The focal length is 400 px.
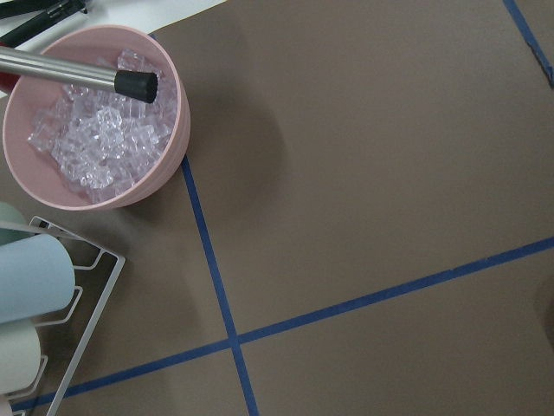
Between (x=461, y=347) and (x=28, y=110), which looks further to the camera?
(x=28, y=110)

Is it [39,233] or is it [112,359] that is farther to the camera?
[112,359]

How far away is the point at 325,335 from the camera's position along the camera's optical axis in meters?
0.409

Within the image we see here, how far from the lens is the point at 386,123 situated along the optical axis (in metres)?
0.436

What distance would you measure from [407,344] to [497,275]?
11.0 centimetres

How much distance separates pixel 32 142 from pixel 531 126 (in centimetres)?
52.2

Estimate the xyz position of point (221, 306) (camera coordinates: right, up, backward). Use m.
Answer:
(-0.061, -0.104, -0.435)

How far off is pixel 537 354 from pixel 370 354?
0.500ft

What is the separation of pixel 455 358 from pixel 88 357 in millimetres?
390

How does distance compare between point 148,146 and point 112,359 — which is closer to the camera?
point 148,146

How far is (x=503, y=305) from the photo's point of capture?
0.383 m

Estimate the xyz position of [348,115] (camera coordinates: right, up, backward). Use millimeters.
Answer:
(79, 105, -446)

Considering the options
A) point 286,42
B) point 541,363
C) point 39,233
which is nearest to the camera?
point 541,363

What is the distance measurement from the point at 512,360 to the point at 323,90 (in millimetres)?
333

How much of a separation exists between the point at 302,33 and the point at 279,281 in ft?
0.949

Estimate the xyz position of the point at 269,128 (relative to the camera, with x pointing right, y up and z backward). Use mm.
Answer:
(-9, 94, -461)

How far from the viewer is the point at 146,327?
44.7 centimetres

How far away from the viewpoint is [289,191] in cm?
44.4

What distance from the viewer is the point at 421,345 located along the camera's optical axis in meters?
0.391

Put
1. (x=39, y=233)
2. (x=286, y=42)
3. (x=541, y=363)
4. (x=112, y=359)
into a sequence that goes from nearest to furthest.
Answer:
1. (x=541, y=363)
2. (x=39, y=233)
3. (x=112, y=359)
4. (x=286, y=42)

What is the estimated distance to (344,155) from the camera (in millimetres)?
439

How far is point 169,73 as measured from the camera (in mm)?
414

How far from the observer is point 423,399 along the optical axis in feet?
1.254
